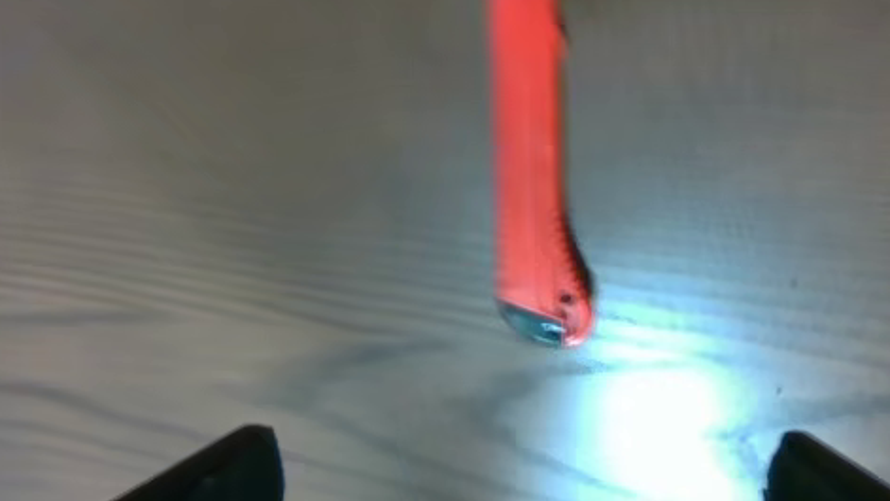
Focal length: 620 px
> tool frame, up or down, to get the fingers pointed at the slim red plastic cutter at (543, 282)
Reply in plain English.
Go down.
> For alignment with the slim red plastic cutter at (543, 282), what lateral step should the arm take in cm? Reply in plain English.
Looks like 1 cm to the right.
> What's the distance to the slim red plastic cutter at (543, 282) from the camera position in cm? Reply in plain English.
Close to 24 cm.
